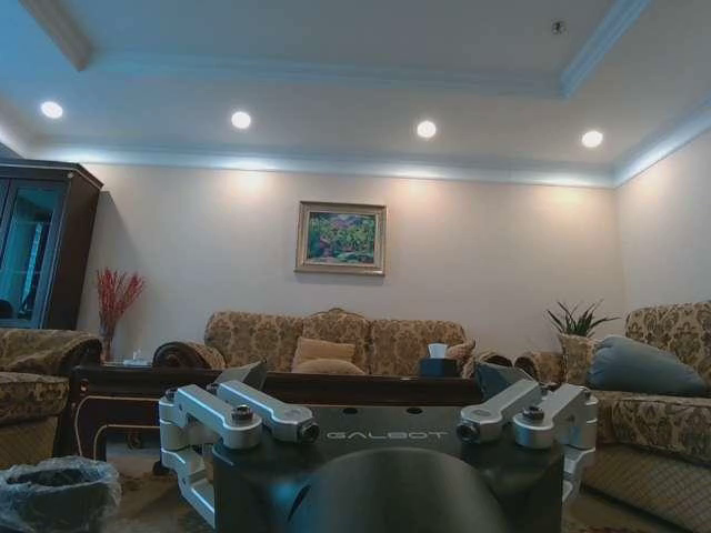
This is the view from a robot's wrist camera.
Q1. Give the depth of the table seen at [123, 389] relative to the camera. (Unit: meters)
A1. 1.47 metres, roughly.

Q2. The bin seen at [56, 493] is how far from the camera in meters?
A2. Depth: 0.90 metres.

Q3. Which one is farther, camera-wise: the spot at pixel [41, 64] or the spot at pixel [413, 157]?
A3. The spot at pixel [413, 157] sits farther back.

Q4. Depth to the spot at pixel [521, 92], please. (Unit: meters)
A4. Somewhere near 3.09 metres.

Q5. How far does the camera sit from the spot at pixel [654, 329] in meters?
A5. It's roughly 2.38 metres from the lens.

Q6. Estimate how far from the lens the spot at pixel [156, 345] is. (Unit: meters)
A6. I'd estimate 3.45 metres.

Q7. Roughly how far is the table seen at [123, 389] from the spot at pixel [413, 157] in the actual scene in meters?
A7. Somewhere around 3.22 metres.

